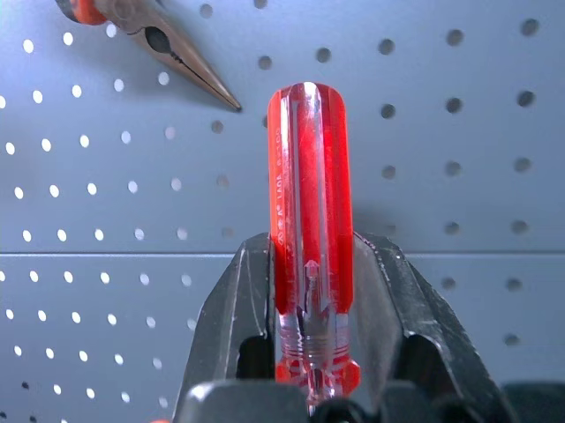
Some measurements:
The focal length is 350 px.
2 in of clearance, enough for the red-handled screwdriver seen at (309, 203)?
yes
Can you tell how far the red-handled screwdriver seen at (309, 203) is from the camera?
approx. 3.7 in
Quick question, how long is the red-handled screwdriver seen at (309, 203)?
approx. 3.4 in
